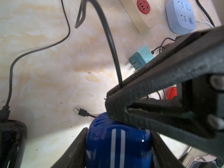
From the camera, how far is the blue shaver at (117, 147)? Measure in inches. around 2.6 inches
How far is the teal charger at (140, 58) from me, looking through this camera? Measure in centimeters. around 19.4 centimeters
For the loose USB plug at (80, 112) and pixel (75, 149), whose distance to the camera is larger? the loose USB plug at (80, 112)
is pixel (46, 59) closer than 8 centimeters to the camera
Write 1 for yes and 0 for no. 0
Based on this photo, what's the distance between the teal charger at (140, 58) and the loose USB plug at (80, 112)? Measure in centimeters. around 15.0 centimeters
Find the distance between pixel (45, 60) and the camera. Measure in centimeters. around 15.6 centimeters
